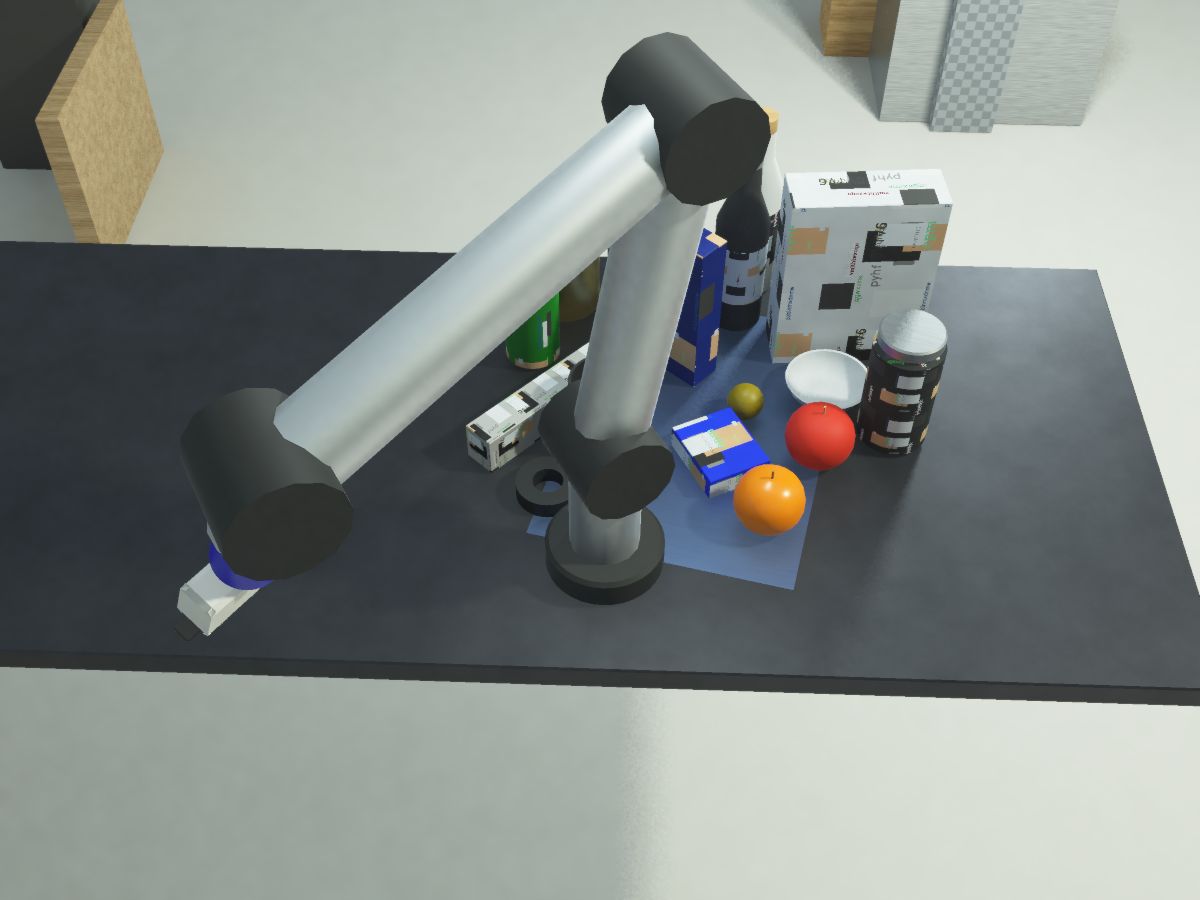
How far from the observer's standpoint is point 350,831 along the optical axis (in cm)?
206.4

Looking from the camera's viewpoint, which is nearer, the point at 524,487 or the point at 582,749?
the point at 524,487

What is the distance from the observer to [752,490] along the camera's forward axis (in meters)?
1.357

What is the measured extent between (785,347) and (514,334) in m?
0.303

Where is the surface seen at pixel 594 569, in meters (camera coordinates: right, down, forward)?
(-0.005, 0.114, 1.323)

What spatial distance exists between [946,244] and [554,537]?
1906 mm

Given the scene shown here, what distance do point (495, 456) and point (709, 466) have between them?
22.2cm

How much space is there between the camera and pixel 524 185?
3134 millimetres

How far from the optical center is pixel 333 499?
35.69 inches

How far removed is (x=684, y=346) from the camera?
150.7 centimetres

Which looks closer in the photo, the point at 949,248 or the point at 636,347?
the point at 636,347

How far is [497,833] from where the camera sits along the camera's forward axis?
2.063m

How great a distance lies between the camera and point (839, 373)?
5.063ft

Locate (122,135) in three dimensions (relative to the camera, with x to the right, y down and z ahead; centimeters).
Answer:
(-101.9, -67.1, 295.1)

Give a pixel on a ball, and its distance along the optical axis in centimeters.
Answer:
[745,401], 147.7 centimeters

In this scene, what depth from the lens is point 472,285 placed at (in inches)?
37.34

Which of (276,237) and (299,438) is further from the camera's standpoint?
(276,237)

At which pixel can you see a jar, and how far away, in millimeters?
(901, 381), 1385 millimeters

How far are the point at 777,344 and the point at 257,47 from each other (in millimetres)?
2424
